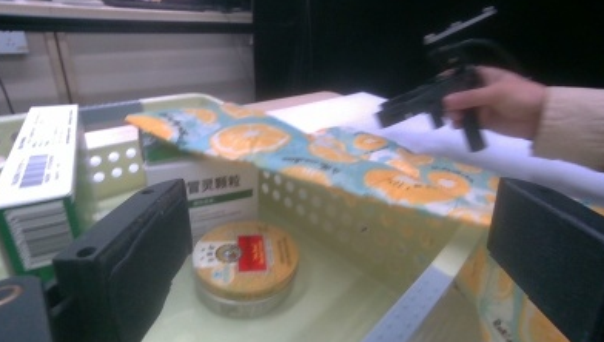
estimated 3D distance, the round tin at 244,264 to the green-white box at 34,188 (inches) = 4.7
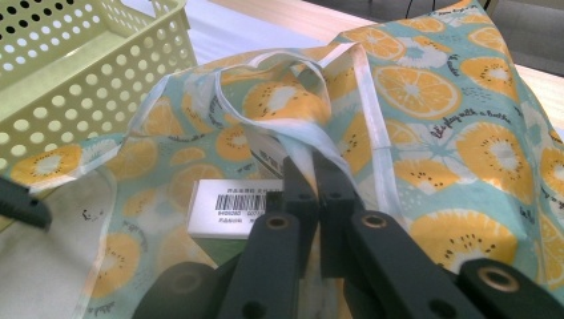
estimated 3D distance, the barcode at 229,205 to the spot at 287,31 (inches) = 12.6
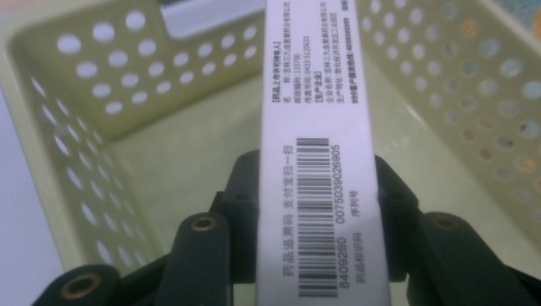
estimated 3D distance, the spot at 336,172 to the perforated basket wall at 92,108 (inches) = 6.2
